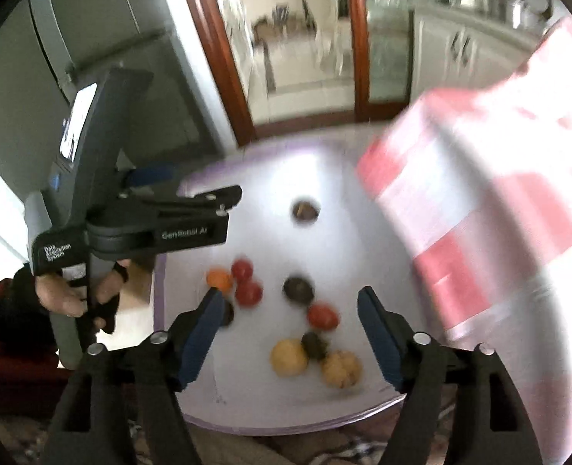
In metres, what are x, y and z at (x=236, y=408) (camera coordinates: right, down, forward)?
(-0.067, 0.232, 0.246)

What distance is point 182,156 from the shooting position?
4.666 feet

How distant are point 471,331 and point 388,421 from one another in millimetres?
132

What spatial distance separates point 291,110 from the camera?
62.85 inches

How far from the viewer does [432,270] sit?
0.455 ft

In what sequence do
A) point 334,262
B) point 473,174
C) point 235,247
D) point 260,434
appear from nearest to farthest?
point 473,174, point 260,434, point 334,262, point 235,247

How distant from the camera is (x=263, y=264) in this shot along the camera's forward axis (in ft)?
1.198

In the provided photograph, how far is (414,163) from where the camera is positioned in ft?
0.505

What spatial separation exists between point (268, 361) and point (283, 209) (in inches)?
9.72

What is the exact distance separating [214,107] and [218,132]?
0.174 m

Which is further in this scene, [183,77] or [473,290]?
[183,77]

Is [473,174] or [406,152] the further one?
[406,152]

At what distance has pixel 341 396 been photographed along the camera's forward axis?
0.772 ft

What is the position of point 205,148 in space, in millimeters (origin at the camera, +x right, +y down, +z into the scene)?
(-520, -537, 1400)

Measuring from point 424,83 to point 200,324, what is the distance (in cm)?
139.7

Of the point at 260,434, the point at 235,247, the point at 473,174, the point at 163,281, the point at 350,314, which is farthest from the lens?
the point at 235,247

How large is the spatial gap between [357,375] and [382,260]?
0.145m

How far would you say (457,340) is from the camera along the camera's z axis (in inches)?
4.57

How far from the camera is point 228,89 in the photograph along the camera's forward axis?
114.0 centimetres

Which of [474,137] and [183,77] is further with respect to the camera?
[183,77]

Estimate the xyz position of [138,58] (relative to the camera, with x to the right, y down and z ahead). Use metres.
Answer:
(-0.791, -0.921, 0.818)

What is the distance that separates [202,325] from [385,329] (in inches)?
2.86

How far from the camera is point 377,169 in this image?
18.2 centimetres
